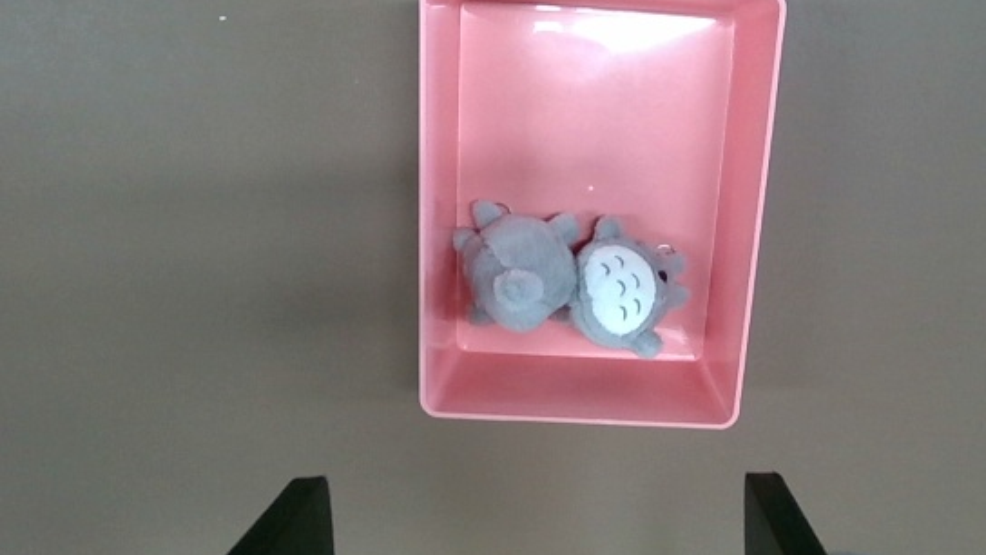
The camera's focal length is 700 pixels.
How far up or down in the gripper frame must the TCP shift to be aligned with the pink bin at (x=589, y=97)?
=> The up/down move of the end effector in its own frame that lines it up with the pink bin at (x=589, y=97) is 12.0 cm up.
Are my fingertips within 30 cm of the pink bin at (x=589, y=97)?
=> no
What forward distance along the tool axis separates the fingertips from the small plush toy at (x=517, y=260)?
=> Measured along the approach axis, the fingertips are short of the small plush toy at (x=517, y=260) by 37.2 cm.
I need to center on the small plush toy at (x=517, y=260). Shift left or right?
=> With the gripper as reference, the small plush toy at (x=517, y=260) sits to the left.
